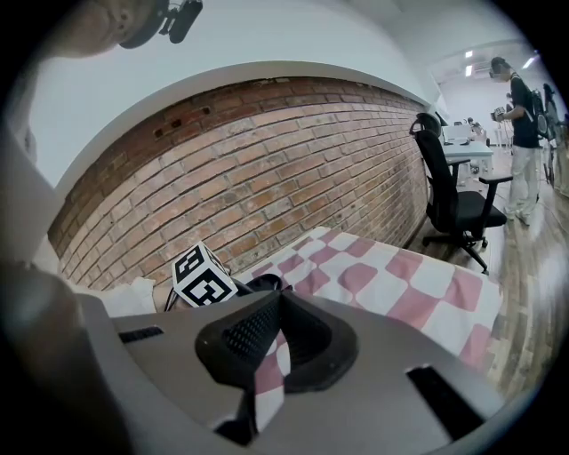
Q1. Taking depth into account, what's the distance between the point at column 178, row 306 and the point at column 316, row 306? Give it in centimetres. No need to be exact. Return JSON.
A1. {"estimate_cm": 19}

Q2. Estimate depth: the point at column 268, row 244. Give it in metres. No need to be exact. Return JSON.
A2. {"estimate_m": 0.53}

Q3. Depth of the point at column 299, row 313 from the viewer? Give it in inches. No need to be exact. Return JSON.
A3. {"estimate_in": 3}

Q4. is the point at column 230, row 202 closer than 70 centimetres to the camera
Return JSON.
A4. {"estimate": true}

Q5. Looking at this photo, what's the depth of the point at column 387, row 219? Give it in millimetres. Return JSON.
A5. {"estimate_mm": 816}

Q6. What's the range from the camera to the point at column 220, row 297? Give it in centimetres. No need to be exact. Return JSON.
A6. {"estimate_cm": 17}

